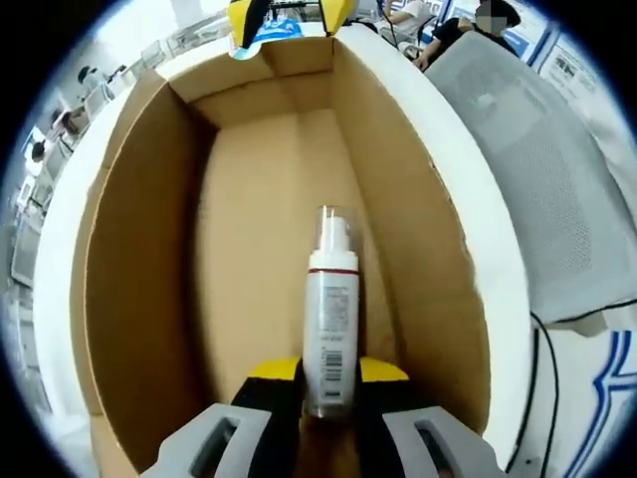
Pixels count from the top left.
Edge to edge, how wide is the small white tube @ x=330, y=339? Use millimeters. 27
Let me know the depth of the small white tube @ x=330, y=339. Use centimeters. 10.0
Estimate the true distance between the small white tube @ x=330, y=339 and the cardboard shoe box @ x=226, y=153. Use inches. 7.0
